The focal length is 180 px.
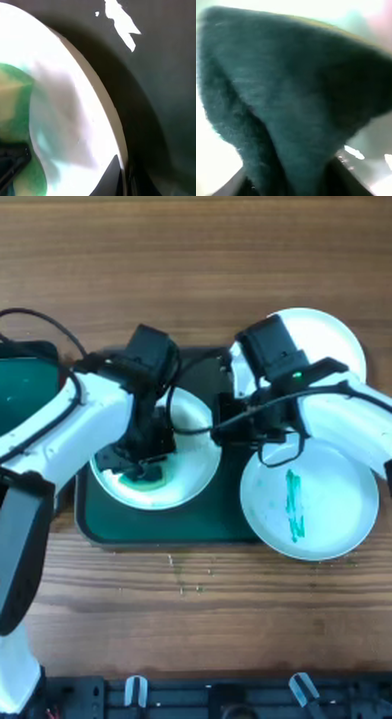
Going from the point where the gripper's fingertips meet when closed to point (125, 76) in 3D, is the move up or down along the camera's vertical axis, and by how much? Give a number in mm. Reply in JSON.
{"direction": "up", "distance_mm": 45}

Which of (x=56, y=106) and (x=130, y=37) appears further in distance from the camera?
(x=56, y=106)

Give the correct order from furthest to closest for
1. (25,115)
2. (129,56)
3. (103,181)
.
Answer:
(25,115) → (129,56) → (103,181)

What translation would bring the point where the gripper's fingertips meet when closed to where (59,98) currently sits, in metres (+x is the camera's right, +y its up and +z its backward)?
(-0.039, 0.034, -0.027)

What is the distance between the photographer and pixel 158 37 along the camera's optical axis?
2.99 inches

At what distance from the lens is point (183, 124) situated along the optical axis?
0.077 meters

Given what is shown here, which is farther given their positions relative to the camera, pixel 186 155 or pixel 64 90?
pixel 64 90

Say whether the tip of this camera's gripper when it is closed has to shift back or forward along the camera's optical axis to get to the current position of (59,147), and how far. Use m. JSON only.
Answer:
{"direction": "forward", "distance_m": 0.039}

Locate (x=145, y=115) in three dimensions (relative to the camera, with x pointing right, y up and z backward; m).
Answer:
(0.025, -0.009, -0.089)

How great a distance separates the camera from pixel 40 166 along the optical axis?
152 millimetres

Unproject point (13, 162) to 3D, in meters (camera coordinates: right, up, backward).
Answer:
(-0.062, -0.048, -0.143)

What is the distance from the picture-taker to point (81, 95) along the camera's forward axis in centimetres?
10.7

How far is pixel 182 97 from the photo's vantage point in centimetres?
7.5

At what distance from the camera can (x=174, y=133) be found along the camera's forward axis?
81mm

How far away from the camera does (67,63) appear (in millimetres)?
107

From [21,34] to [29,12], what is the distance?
0.016m

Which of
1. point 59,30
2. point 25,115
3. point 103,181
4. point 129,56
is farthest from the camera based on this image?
point 25,115

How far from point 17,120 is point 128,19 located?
4.22 inches

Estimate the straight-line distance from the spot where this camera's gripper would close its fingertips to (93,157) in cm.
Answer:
2.5

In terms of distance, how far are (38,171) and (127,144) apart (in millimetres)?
89

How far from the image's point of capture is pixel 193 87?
0.071 meters

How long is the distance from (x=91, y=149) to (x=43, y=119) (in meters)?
0.047

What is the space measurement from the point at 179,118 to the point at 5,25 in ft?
0.418

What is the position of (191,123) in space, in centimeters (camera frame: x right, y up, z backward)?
(4.3, -1.2, -7.5)

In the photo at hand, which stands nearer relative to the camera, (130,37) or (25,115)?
(130,37)

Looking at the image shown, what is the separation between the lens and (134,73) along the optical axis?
3.44 inches

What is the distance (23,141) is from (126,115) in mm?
93
